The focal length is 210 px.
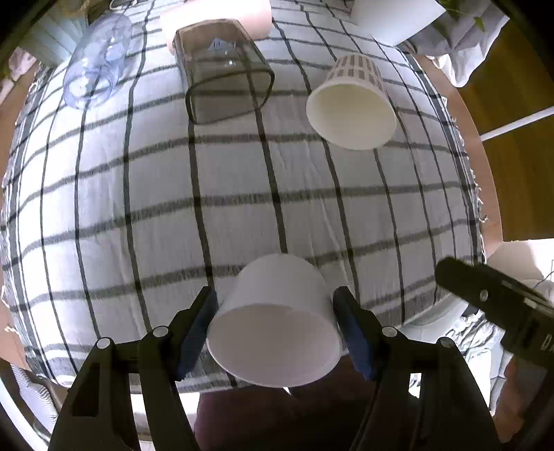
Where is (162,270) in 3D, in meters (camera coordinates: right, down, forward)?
(-0.085, 0.026, 0.146)

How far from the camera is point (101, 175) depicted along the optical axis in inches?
5.36

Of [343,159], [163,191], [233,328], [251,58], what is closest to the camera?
[233,328]

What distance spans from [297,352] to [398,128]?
0.847ft

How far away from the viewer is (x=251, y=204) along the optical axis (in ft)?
0.534

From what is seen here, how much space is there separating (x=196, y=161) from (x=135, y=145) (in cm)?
6.2

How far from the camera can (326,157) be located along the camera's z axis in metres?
0.179

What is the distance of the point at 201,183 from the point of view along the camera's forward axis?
0.511 feet

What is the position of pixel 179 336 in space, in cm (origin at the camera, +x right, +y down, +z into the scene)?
(-4.0, 4.2, 7.6)

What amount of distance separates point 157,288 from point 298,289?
111 millimetres

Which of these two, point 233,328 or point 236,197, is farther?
point 236,197

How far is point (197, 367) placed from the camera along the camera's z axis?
0.477ft

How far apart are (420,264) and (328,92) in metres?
0.197

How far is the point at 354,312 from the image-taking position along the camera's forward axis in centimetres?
9.2

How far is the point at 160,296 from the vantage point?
0.473ft

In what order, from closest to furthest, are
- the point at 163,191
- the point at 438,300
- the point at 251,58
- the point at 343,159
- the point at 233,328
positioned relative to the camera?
the point at 233,328, the point at 251,58, the point at 163,191, the point at 343,159, the point at 438,300

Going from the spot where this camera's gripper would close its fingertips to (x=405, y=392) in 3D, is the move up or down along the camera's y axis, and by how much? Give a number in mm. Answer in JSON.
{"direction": "down", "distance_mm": 17}

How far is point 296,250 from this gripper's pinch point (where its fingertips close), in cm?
4.7

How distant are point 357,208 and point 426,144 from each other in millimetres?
165

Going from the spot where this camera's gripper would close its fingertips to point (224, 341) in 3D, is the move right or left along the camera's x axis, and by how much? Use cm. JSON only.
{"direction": "left", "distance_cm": 2.4}

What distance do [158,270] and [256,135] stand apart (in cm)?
13.6

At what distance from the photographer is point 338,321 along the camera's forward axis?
0.105 meters

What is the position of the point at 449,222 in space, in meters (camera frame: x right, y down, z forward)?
(0.233, -0.018, 0.213)

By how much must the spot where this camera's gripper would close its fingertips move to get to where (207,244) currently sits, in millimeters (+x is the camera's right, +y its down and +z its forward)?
(-50, -28, 24)

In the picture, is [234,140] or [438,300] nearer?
[234,140]

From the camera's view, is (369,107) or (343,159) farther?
(343,159)

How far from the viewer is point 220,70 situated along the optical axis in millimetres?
108
